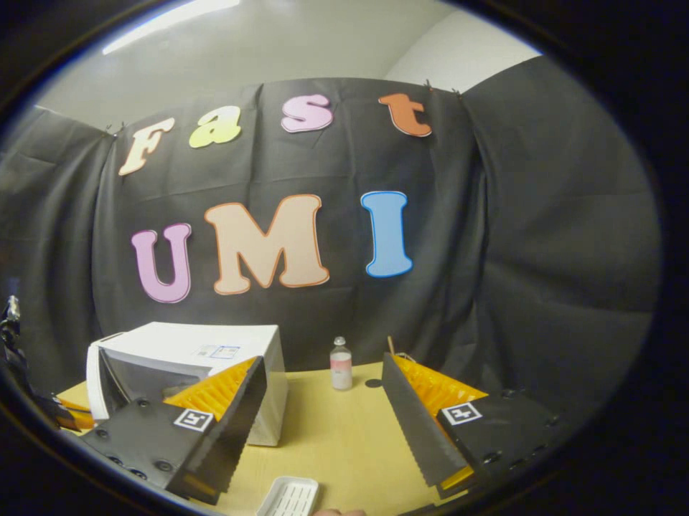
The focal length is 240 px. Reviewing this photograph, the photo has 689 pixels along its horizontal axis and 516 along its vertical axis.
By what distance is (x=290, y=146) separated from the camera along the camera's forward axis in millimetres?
706

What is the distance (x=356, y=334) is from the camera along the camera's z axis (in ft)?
2.381

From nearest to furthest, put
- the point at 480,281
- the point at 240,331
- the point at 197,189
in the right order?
the point at 240,331 < the point at 197,189 < the point at 480,281

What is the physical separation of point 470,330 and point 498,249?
378 millimetres

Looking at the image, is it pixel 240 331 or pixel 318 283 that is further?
pixel 318 283

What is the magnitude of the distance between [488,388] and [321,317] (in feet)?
2.619

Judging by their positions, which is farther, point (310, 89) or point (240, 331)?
point (310, 89)

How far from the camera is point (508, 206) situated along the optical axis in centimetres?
63.8

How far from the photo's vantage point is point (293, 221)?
0.688m

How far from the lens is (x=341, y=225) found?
71.8cm

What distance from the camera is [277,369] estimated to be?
473mm

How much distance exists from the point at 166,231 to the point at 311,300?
1.846ft

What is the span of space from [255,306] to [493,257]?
2.798ft

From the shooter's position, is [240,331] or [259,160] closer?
[240,331]

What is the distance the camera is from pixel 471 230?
76.7 cm

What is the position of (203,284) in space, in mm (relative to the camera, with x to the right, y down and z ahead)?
(-447, 94, 628)

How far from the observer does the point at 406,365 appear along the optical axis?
4.82 inches

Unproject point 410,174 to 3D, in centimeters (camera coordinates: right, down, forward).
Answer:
(24.5, -33.9, 75.5)

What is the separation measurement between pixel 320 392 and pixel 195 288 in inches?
21.05

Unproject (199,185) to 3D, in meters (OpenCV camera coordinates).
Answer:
(-0.483, -0.285, 0.632)

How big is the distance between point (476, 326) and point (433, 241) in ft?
1.437

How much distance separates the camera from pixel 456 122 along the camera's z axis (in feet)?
2.418

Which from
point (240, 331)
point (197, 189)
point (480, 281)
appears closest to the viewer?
point (240, 331)
